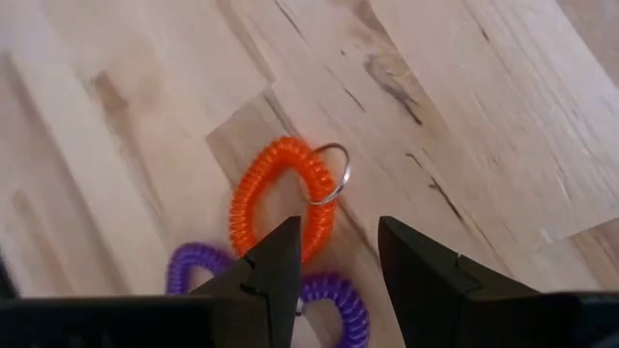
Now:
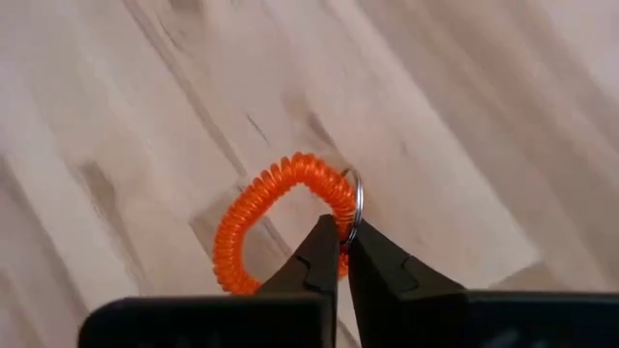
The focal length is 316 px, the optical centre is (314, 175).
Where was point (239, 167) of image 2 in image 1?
[266, 70]
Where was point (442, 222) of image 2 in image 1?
[533, 137]
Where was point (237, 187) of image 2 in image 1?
[264, 96]
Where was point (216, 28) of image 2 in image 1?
out of view
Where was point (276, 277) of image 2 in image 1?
on the gripper
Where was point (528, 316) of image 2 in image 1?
on the gripper
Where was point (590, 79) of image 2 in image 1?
out of view
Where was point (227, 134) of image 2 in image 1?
[253, 30]
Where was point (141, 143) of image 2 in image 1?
[155, 48]
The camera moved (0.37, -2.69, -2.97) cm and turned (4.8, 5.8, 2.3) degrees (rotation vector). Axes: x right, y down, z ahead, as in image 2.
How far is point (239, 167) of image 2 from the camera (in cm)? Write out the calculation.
In image 1: (266, 70)
Lens distortion: small
Corrected for the turn = (266, 70) rotated by (-4.8, -5.8, -2.3) degrees = (231, 99)
Shift in y = 99 - 167 = -68 px
Pixels from centre = 99 - 175 = -76 px
Depth = (focal length * move down - pixels from centre * move ahead) / shift = (316 * (-2.69) - (-76) * (-2.97)) / (-68) = (-850.04 - 225.72) / (-68) = -1075.76 / (-68) = 15.8 cm
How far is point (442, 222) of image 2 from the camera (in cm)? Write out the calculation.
In image 1: (533, 137)
Lens distortion: small
Corrected for the turn = (533, 137) rotated by (-4.8, -5.8, -2.3) degrees = (486, 158)
Shift in y = 158 - 222 = -64 px
Pixels from centre = 158 - 175 = -17 px
Depth = (focal length * move down - pixels from centre * move ahead) / shift = (316 * (-2.69) - (-17) * (-2.97)) / (-64) = (-850.04 - 50.49) / (-64) = -900.53 / (-64) = 14.1 cm
